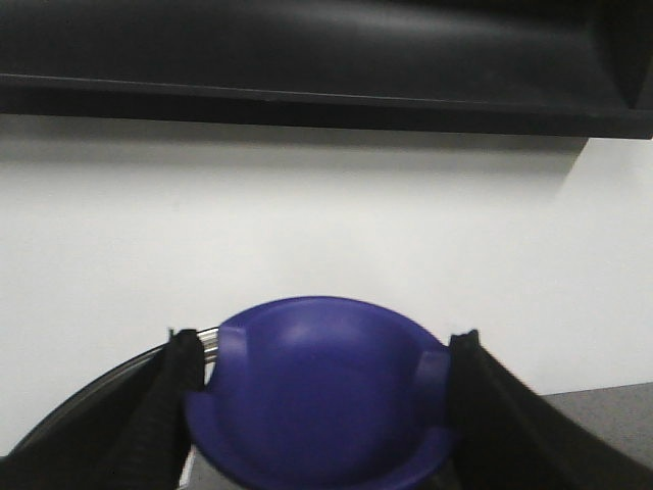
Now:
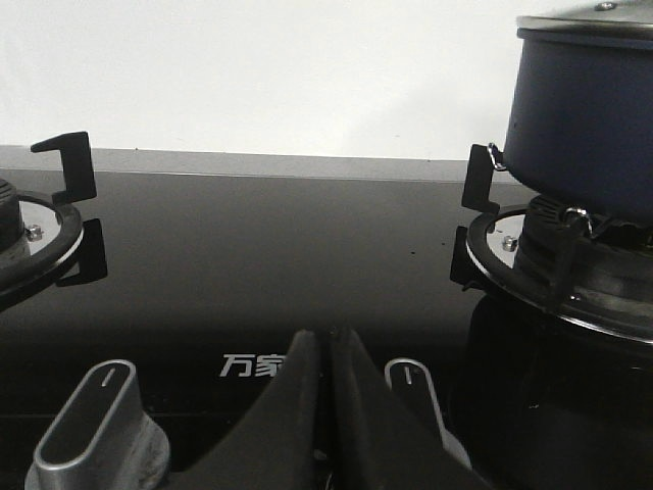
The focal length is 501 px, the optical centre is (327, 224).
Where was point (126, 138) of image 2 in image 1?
out of view
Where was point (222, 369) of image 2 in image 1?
out of view
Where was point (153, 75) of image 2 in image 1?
out of view
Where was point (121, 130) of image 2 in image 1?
out of view
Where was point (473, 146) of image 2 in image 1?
out of view
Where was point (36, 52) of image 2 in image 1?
out of view
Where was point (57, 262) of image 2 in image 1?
out of view
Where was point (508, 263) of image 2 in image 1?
out of view
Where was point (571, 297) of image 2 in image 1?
out of view
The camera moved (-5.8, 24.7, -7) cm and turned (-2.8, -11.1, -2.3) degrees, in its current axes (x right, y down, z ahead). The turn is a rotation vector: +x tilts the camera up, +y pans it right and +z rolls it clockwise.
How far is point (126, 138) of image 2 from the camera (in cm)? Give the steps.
Match in image 1: out of view, so can't triangulate
Depth ≈ 55.1 cm
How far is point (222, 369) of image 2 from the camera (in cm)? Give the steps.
Match in image 1: out of view, so can't triangulate
Depth ≈ 23.6 cm
